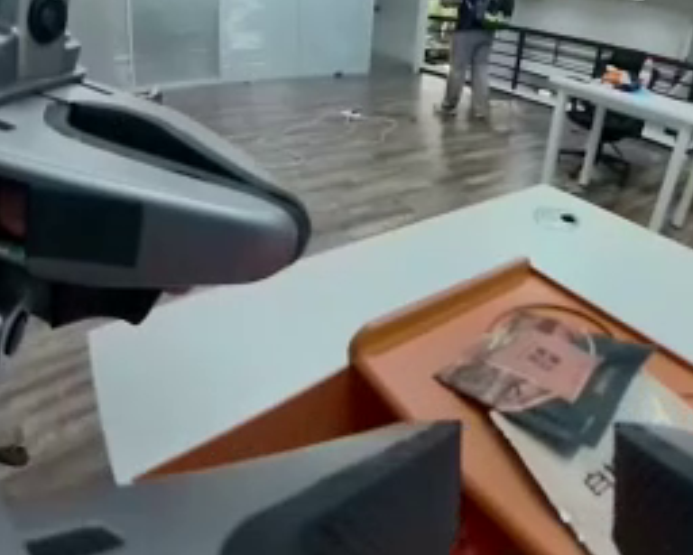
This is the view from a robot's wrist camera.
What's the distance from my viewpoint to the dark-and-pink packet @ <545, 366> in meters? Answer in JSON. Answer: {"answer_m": 0.178}
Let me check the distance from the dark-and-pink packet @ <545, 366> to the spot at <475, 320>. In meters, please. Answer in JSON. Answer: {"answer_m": 0.058}
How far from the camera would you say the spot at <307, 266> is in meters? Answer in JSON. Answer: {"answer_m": 0.419}
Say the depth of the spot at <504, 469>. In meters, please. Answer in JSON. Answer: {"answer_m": 0.155}
